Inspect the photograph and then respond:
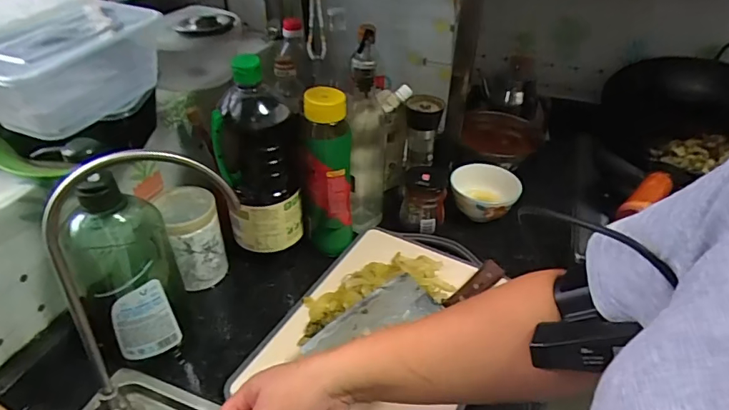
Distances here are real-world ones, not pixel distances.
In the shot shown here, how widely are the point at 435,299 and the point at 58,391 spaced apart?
440 millimetres

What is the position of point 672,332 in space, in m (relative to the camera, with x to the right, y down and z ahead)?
(0.134, 0.055, 0.206)

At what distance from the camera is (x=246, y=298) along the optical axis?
2.170 ft

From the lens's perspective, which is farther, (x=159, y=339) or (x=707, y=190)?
(x=159, y=339)

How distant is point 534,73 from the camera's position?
1.05 m

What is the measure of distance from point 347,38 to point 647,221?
597 mm

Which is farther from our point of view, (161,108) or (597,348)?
(161,108)

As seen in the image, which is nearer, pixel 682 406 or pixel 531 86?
pixel 682 406

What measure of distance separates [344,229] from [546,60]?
0.66m

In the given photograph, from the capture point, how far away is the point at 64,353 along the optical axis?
525mm

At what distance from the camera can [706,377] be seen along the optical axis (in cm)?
18.2

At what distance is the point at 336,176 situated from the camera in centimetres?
62.5

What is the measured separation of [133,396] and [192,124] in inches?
13.95

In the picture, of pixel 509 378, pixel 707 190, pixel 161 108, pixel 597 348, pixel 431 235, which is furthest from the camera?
pixel 431 235

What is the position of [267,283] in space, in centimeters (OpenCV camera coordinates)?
(-13.9, 11.2, 67.9)

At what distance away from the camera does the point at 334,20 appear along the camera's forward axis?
0.73 meters

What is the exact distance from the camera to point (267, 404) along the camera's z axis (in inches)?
14.71

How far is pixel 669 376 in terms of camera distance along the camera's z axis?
0.20m

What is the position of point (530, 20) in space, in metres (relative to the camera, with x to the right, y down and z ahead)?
(0.358, -0.398, 1.023)

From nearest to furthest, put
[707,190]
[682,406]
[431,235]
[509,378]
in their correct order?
[682,406] → [707,190] → [509,378] → [431,235]

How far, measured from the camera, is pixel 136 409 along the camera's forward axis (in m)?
0.53

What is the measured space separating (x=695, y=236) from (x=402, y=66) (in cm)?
68.2

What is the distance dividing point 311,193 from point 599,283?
0.42 metres
